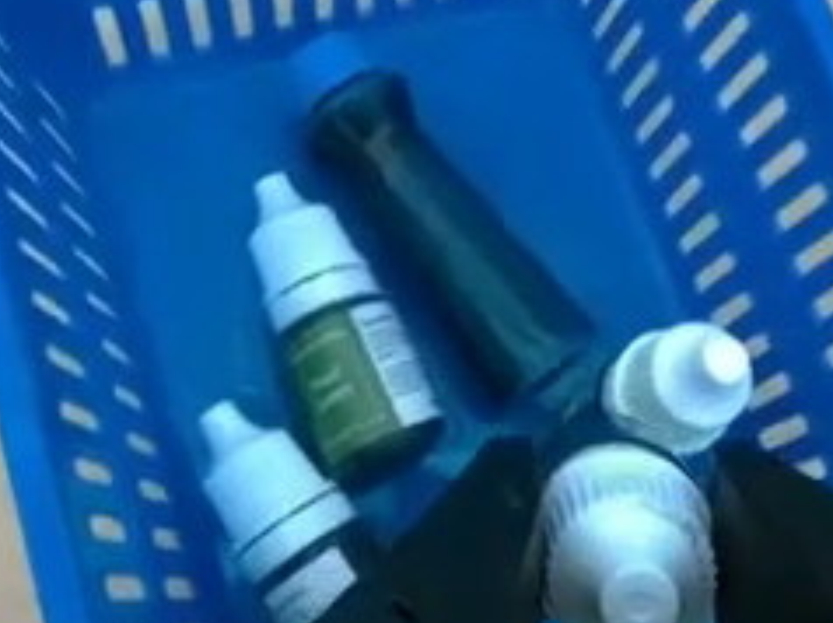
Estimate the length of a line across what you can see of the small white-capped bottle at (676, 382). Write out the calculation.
Physical size ≈ 1.7 cm
Opposite edges: (633, 339), (722, 428)
Apparent size = √((722 - 633)² + (428 - 339)²) = 126 px
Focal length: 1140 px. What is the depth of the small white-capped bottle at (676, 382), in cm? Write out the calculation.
Distance from the camera = focal length · physical size / apparent size = 1140 · 1.7 / 126 = 15.4 cm
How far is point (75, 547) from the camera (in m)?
0.118
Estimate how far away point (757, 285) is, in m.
0.176
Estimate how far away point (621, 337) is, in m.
0.194
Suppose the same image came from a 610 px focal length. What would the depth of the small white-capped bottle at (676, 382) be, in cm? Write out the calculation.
Distance from the camera = focal length · physical size / apparent size = 610 · 1.7 / 126 = 8.2 cm
